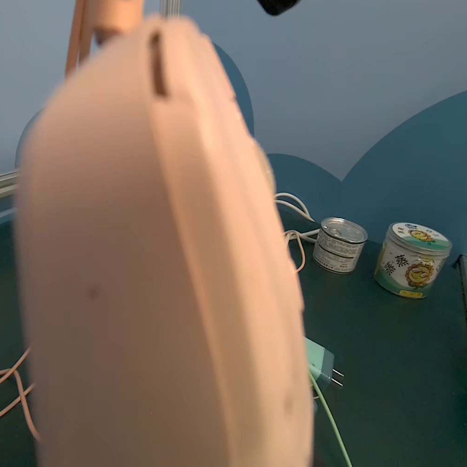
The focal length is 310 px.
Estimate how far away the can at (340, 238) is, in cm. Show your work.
Real span: about 8.6 cm
Edge pixels: (329, 270), (347, 220)
Span in pixels = sqrt((347 - 329)^2 + (270 - 220)^2) = 53 px
Distance = focal length * real span / span in pixels = 310 * 8.6 / 53 = 50.3 cm
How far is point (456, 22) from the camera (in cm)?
49.5
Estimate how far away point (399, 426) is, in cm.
31.5
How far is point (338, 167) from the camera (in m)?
0.649
